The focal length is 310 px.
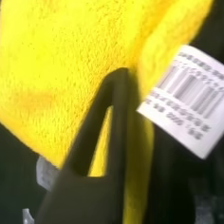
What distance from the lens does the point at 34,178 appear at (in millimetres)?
262

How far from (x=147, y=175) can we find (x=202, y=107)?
0.027 m

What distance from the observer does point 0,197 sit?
28.8 centimetres

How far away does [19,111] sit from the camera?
15.5cm

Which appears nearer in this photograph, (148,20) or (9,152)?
(148,20)

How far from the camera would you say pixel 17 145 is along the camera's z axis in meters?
0.282

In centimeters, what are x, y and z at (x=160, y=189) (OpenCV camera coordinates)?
(1.4, 2.2, 8.8)

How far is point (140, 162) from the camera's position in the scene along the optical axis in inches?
3.73

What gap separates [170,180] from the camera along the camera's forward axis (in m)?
0.086

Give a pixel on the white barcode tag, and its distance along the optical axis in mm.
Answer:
(199, 99), 80 mm

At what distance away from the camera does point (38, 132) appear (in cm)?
14.7

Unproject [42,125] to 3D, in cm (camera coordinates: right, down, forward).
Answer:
(-3.1, 0.6, 14.5)

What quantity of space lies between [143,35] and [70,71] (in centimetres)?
3.9

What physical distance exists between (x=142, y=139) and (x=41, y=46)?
7.8 cm

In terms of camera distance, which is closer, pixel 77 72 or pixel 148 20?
pixel 148 20

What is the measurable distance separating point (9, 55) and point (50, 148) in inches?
2.15

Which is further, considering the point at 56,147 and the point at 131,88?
the point at 56,147

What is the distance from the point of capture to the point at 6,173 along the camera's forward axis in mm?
288
